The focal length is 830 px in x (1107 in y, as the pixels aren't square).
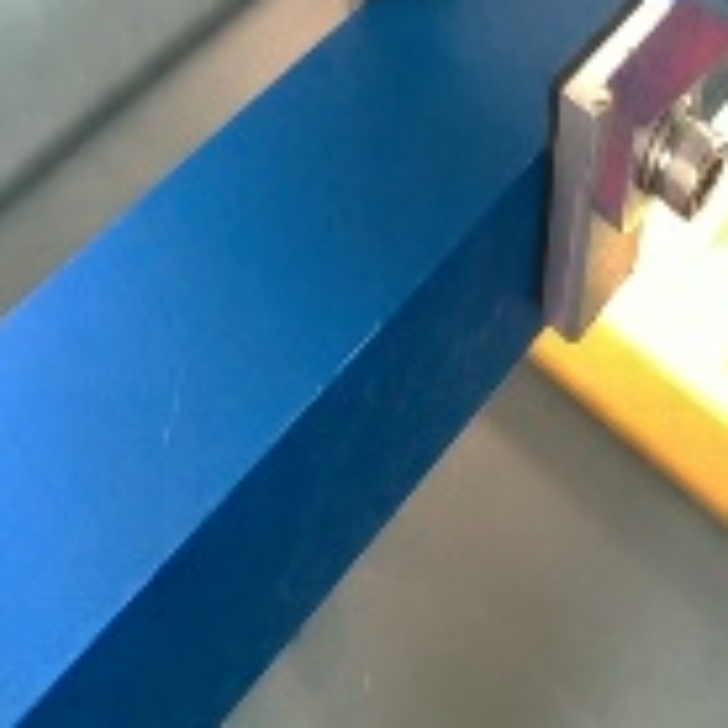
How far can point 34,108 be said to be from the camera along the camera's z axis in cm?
49.0

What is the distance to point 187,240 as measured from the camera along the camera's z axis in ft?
0.365

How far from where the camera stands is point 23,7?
489mm

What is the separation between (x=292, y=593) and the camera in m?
0.116

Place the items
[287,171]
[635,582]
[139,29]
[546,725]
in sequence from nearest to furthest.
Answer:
1. [287,171]
2. [546,725]
3. [635,582]
4. [139,29]

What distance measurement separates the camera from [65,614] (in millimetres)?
89

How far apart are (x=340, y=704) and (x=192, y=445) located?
25.4 centimetres

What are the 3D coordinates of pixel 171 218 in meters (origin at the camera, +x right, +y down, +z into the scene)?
(-0.025, -0.015, 0.113)

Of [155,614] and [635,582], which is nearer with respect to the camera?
[155,614]

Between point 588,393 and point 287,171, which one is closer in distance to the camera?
point 287,171

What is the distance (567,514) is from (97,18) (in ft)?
1.161

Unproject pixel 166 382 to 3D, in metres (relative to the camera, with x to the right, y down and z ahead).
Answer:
(-0.023, 0.002, 0.101)

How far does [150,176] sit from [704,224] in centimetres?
30.3

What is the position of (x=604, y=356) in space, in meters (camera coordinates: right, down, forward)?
(0.105, -0.003, 0.351)

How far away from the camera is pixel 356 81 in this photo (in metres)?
0.123

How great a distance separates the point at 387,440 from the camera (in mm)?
116

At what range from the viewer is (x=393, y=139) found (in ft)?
0.384

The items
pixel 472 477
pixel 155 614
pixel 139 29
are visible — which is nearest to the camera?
pixel 155 614

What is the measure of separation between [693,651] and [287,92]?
273mm

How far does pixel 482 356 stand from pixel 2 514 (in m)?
0.068

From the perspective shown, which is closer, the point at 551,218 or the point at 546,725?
the point at 551,218

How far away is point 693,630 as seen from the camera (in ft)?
1.070

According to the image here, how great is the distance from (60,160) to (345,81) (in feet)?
1.367
